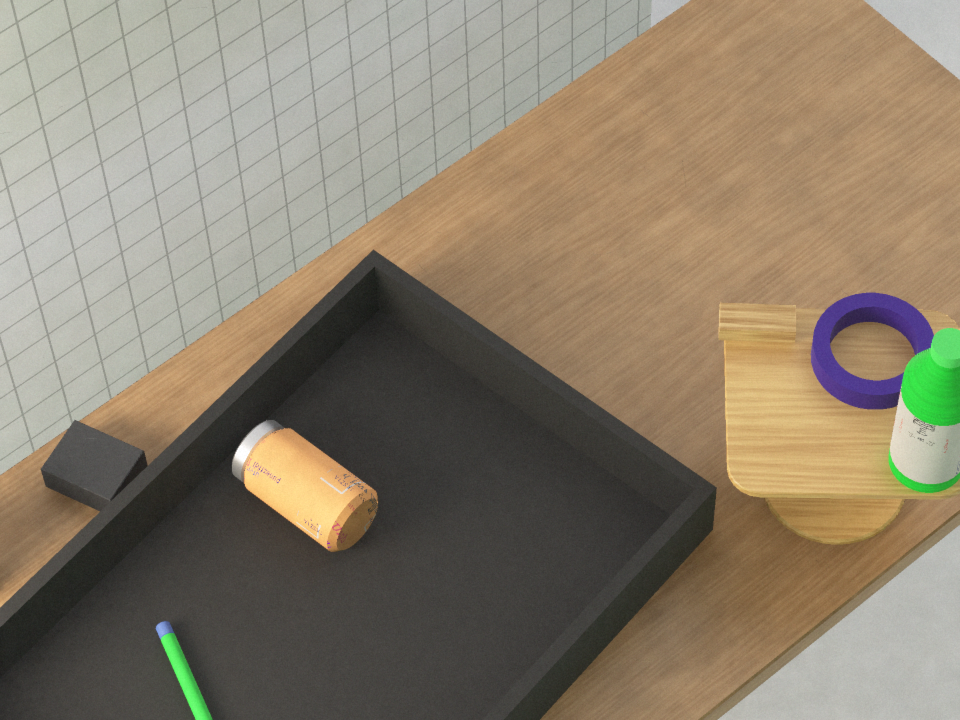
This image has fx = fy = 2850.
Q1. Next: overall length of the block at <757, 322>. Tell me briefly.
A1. I'd guess 0.07 m.

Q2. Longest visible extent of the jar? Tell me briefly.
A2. It comes to about 0.14 m.

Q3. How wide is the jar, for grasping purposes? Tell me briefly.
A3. About 0.07 m.

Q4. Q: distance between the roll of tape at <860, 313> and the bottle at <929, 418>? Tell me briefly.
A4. Looks like 0.20 m.

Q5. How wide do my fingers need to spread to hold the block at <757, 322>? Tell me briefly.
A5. Maybe 0.03 m.

